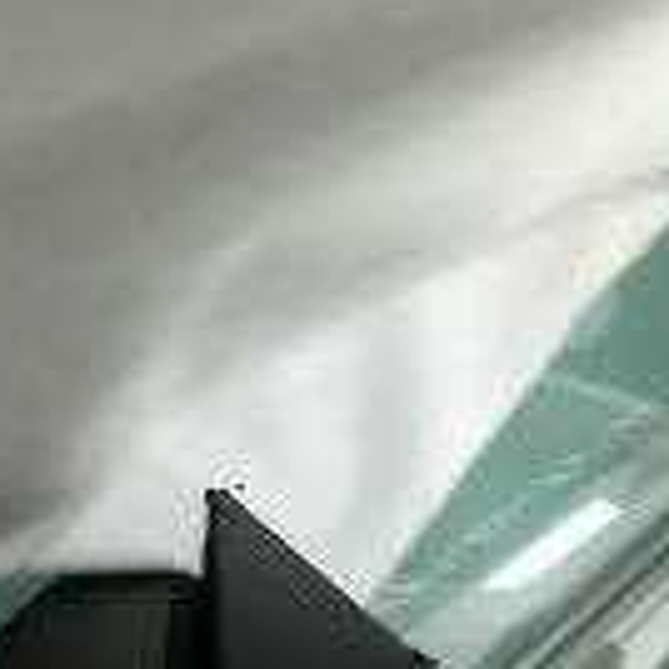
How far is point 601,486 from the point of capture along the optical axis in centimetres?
36.0

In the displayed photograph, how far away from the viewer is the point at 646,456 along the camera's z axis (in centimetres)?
37.7

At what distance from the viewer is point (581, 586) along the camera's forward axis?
38.5 centimetres

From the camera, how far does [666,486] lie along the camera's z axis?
407mm

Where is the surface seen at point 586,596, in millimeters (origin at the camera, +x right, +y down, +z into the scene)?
(80, 84, 391)

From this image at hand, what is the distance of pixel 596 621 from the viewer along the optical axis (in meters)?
0.41

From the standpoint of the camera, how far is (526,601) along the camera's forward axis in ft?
1.16

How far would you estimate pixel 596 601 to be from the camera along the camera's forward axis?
1.315 ft

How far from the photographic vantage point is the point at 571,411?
12.49 inches

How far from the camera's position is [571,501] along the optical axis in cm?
34.7

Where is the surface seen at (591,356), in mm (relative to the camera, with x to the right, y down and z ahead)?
(65, 6, 311)
